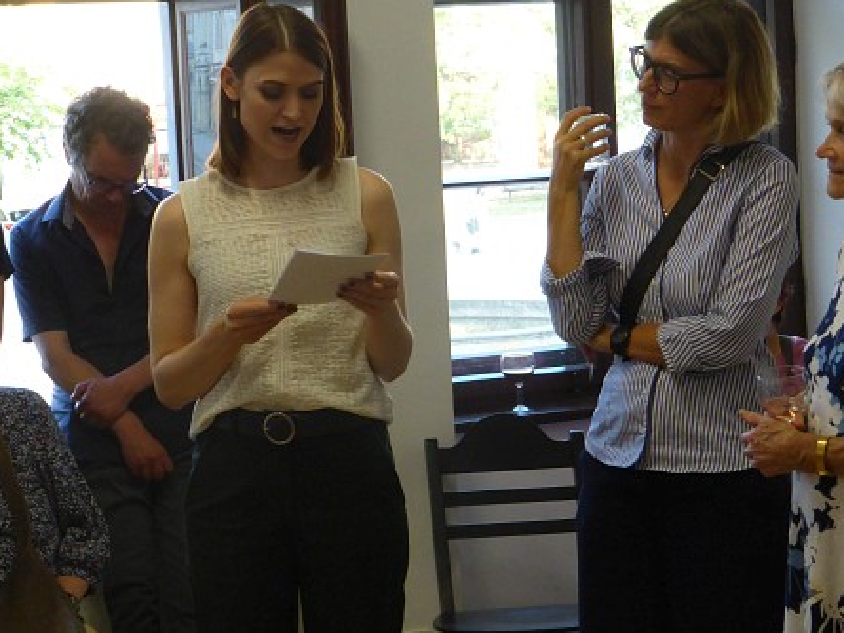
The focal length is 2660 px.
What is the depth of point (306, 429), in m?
4.117
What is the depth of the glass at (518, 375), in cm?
648.8
